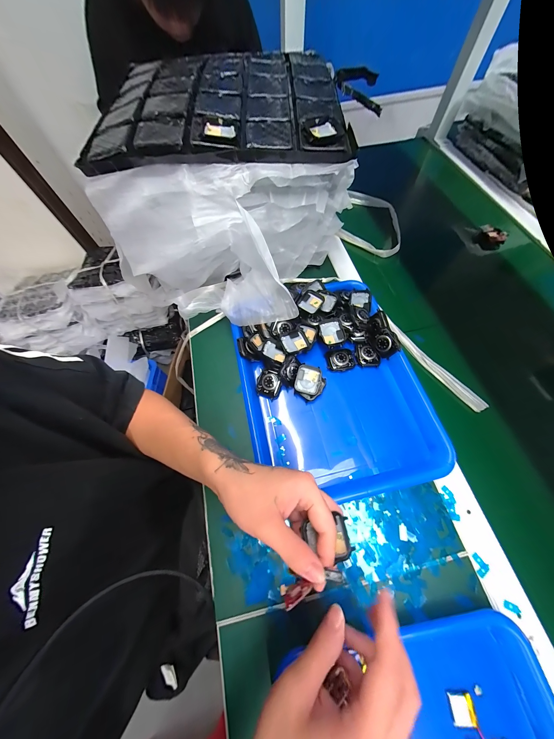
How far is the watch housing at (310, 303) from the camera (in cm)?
40.5
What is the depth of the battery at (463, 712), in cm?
22.3
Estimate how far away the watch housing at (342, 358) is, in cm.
37.4
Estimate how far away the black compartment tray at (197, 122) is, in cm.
33.8
